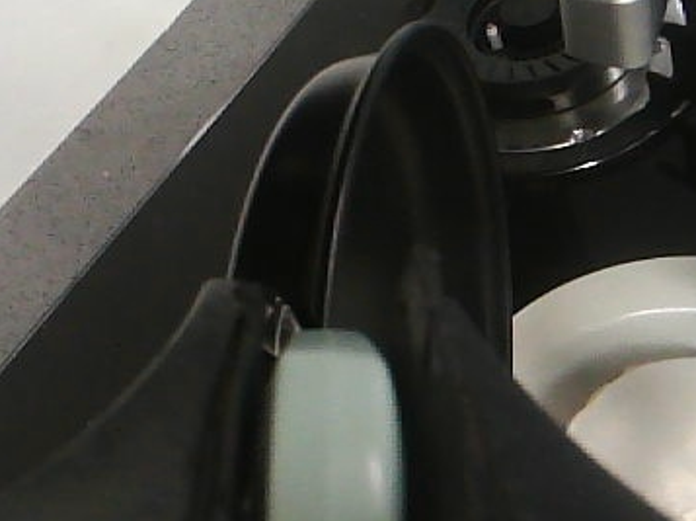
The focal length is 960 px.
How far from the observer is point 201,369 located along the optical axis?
0.309 ft

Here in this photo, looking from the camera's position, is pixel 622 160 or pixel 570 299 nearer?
pixel 570 299

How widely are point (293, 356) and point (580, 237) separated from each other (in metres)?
0.367

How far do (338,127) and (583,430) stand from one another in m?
0.261

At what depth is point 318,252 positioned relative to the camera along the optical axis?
0.140 m

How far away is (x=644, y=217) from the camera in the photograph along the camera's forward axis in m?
0.446

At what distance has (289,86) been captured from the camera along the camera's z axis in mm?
593

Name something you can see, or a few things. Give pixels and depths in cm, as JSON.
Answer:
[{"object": "pan", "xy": [398, 203], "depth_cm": 23.1}, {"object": "plate", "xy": [595, 309], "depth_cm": 39.9}]

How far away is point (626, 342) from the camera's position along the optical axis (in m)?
0.393

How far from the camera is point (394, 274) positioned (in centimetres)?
22.9

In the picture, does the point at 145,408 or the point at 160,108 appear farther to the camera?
the point at 160,108

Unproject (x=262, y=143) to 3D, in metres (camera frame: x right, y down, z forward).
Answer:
(-0.051, -0.070, 0.570)

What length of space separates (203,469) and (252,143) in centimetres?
50.6

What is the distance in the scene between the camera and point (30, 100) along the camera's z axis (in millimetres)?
598

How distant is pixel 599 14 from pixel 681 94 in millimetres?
237

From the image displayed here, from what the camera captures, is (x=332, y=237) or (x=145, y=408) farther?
(x=332, y=237)

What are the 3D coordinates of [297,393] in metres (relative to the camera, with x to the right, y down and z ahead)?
(-0.005, 0.013, 0.098)

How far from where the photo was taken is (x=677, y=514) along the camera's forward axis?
34.2 cm
